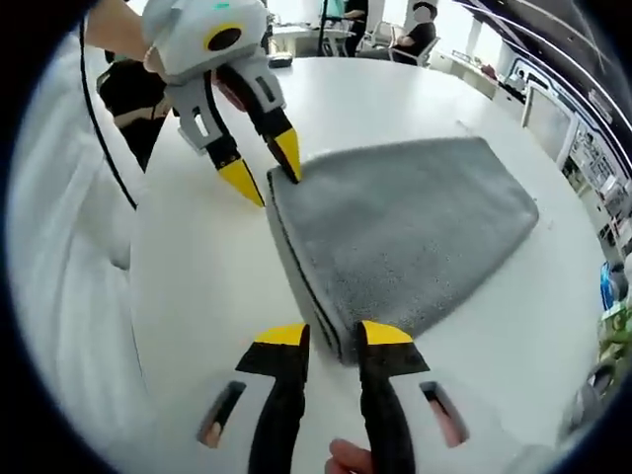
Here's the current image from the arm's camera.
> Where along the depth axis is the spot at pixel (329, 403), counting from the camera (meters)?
0.103 m
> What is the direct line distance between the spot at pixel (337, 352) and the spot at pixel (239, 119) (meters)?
0.309 m
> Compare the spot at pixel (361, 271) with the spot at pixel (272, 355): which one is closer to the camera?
the spot at pixel (272, 355)
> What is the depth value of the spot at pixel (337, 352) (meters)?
0.119 m
